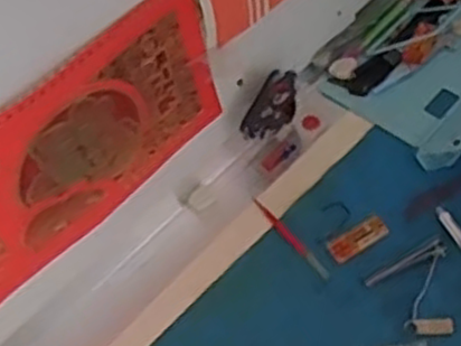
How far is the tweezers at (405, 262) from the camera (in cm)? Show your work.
Edge pixels: (364, 280), (444, 244)
Real span across the view ≈ 7.3 cm
Apparent span = √((444 - 364)² + (280 - 244)²) = 88 px
Focal length ≈ 800 px
Depth = focal length · real span / apparent span = 800 · 7.3 / 88 = 66.4 cm
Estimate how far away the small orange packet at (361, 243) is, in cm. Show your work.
Edge pixels: (330, 255), (384, 223)
Real span across the view ≈ 5.4 cm
Apparent span = √((384 - 330)² + (255 - 223)²) = 63 px
Depth = focal length · real span / apparent span = 800 · 5.4 / 63 = 68.6 cm
